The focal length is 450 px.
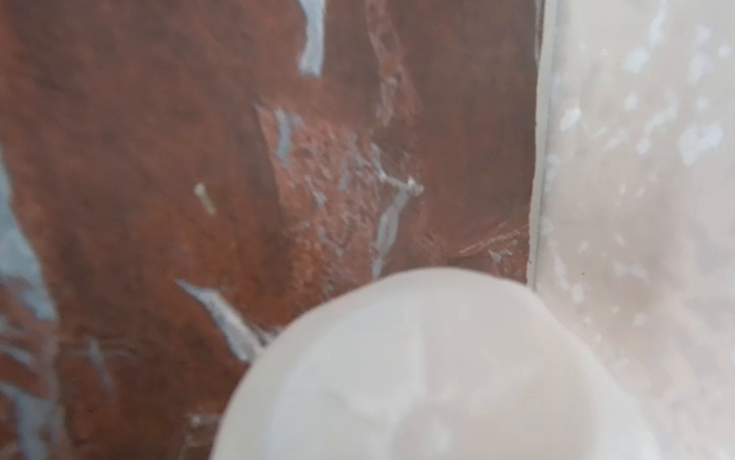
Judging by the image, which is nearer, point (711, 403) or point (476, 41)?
point (476, 41)

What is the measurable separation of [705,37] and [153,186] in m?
0.127

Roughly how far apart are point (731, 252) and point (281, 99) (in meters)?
0.121

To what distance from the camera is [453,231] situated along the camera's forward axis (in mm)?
108

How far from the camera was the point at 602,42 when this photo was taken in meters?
0.128

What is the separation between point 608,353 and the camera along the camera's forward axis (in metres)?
0.148

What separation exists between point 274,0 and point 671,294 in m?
0.130

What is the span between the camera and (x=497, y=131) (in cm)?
10.9

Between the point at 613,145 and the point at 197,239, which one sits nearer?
the point at 197,239

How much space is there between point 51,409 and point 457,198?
0.267 ft

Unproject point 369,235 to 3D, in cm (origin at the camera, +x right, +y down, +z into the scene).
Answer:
(0.1, 0.1, 9.3)

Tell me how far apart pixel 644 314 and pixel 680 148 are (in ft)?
0.166

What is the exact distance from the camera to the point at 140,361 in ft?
0.236

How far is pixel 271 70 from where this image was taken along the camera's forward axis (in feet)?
0.245

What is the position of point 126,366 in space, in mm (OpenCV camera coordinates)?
(-35, 19, 71)

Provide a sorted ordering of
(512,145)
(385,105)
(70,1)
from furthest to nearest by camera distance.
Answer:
(512,145), (385,105), (70,1)

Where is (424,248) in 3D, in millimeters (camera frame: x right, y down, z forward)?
(14, 4, 103)

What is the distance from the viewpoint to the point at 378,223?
0.093m

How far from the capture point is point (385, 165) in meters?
0.091

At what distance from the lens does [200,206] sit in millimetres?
73

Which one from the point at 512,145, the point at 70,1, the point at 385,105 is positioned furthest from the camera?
the point at 512,145

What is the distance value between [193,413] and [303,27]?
0.061m

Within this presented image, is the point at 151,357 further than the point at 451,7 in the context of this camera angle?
No
